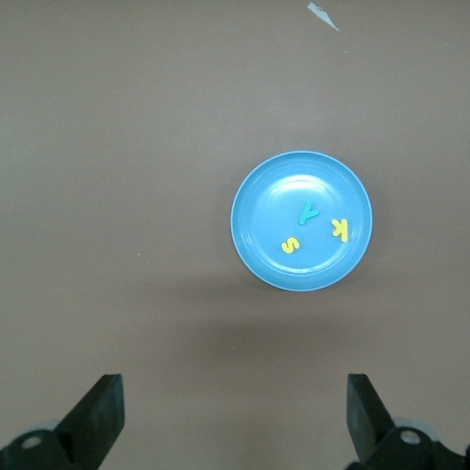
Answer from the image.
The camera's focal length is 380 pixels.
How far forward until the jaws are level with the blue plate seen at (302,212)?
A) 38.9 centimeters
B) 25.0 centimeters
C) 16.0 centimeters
A

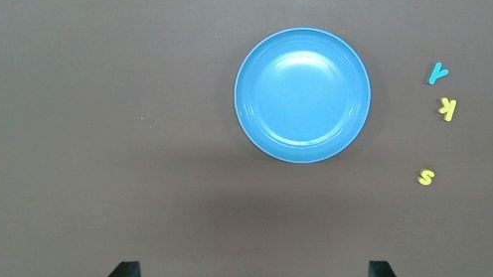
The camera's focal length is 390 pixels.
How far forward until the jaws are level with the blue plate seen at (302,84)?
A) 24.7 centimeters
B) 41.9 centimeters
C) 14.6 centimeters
B

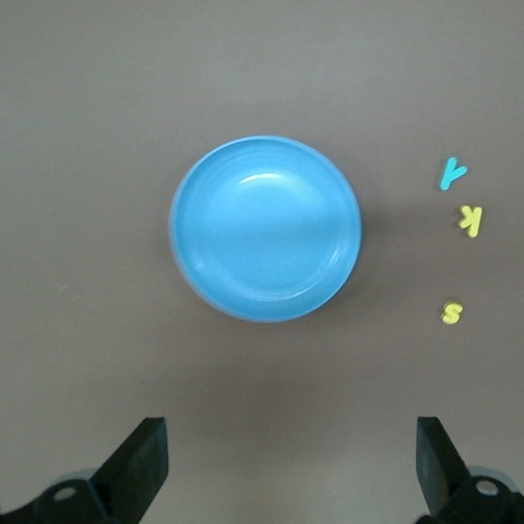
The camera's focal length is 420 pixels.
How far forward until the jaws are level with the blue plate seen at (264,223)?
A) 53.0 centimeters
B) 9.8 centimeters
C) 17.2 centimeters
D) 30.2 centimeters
D

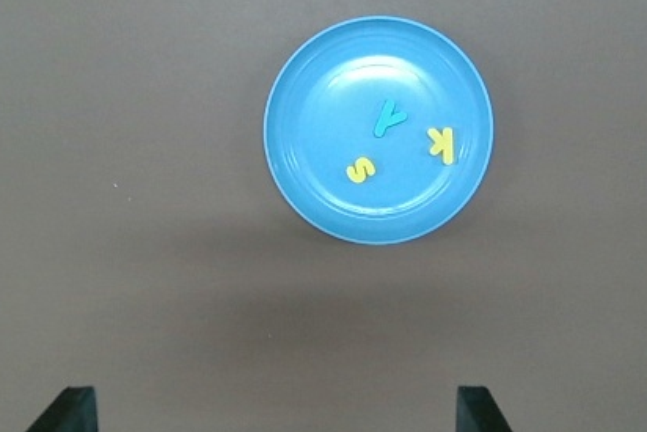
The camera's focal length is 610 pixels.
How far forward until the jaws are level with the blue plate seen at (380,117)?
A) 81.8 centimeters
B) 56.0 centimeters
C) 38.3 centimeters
C

